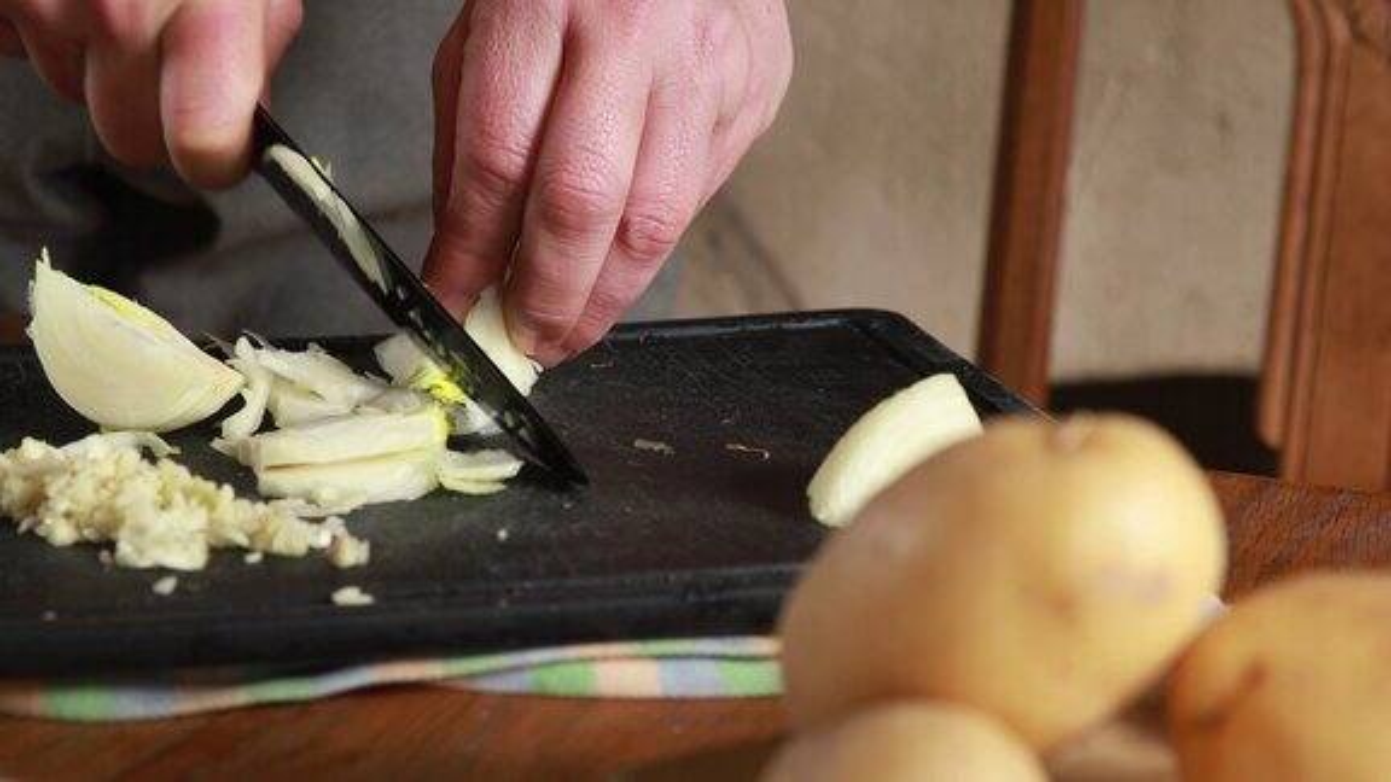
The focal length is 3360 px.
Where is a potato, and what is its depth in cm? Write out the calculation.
Pixel: (1013, 580)
Endpoints: (786, 657), (1220, 512)
Span in the image = √((1220 − 786)² + (657 − 512)²) = 458 px
Real span ≈ 7.5 cm
Depth = focal length × real span ÷ span in the image = 3360 × 7.5 ÷ 458 = 55.0 cm
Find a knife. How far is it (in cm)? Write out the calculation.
Pixel: (406, 295)
Endpoints: (257, 107), (580, 483)
Span in the image = √((580 − 257)² + (483 − 107)²) = 496 px
Real span ≈ 12.1 cm
Depth = focal length × real span ÷ span in the image = 3360 × 12.1 ÷ 496 = 82.0 cm
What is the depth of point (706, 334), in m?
0.926
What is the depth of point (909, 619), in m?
0.552
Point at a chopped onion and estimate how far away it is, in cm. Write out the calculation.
Pixel: (346, 438)
Endpoints: (240, 452), (447, 425)
Span in the image = √((447 − 240)² + (452 − 425)²) = 209 px
Real span ≈ 5.0 cm
Depth = focal length × real span ÷ span in the image = 3360 × 5.0 ÷ 209 = 80.4 cm
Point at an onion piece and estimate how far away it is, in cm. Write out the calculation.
Pixel: (121, 358)
Endpoints: (30, 302), (216, 411)
Span in the image = √((216 − 30)² + (411 − 302)²) = 216 px
Real span ≈ 5.3 cm
Depth = focal length × real span ÷ span in the image = 3360 × 5.3 ÷ 216 = 82.4 cm
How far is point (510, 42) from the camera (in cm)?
83.8
